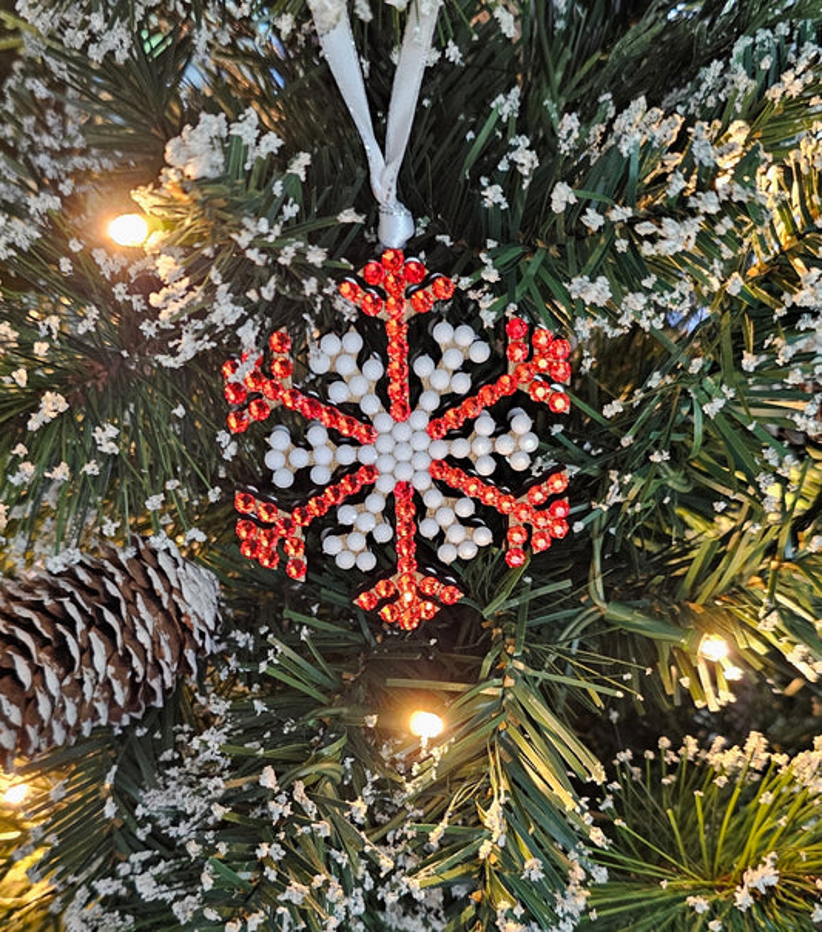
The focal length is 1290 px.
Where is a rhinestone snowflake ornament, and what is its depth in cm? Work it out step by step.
Position in the image: (400, 445)
Opposite edges: (242, 540), (566, 343)
Apparent size = sqrt((566 - 242)**2 + (540 - 343)**2) = 379 px
Actual size ~ 8.3 cm
Depth = focal length * actual size / apparent size = 1290 * 8.3 / 379 = 28.3 cm
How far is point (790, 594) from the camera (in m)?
0.275
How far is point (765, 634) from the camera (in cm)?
27.5
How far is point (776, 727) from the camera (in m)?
0.321
